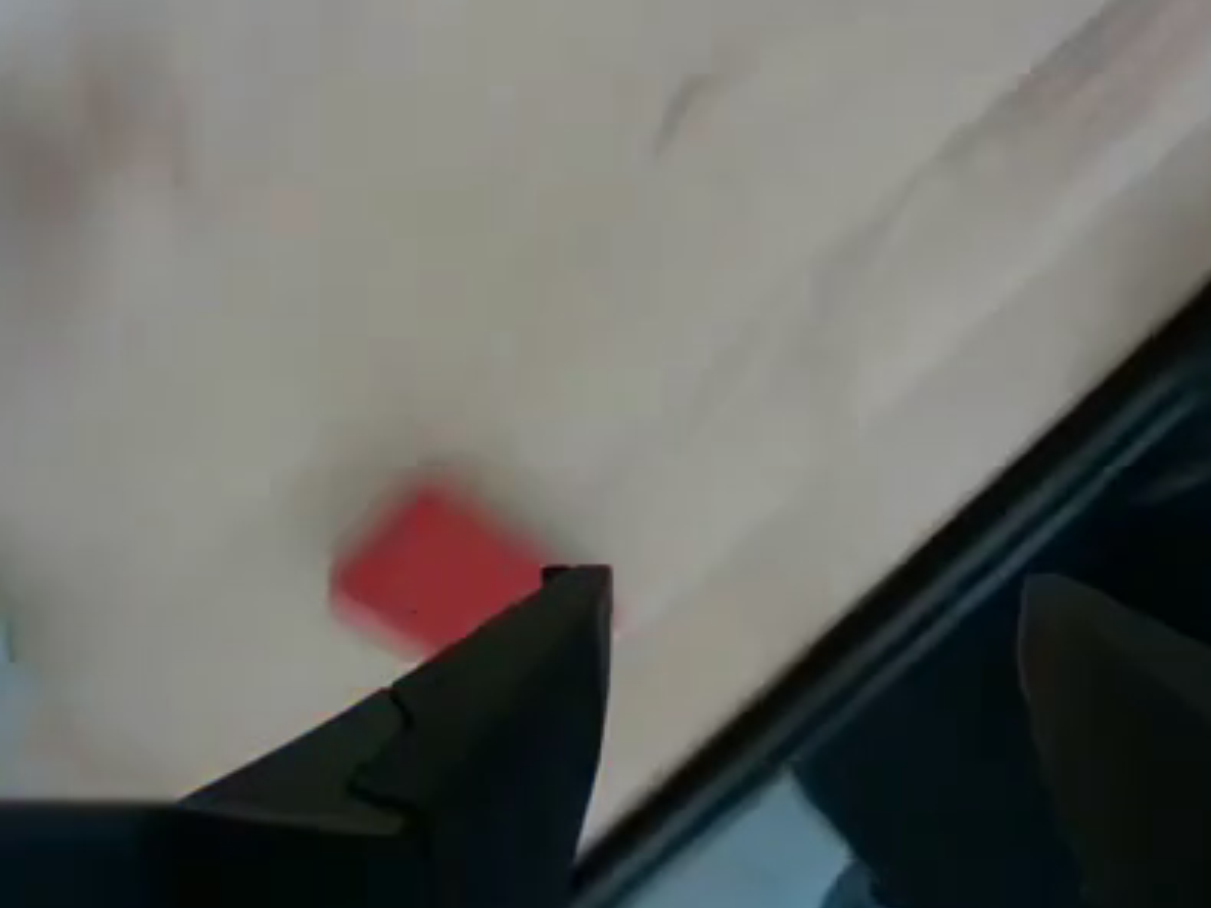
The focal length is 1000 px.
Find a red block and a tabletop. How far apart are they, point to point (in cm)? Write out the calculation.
Red block: pixel (433, 565), depth: about 24.8 cm
Tabletop: pixel (743, 154), depth: about 24.3 cm
Difference across the image: about 12.7 cm
Depth difference = 24.8 - 24.3 = 0.5 cm
Total distance = sqrt(difference across the image^2 + depth difference^2) = sqrt(12.7^2 + 0.5^2) = 12.7 cm
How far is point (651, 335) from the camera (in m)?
0.25
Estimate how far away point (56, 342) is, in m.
0.20
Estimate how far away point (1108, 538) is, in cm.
32.9
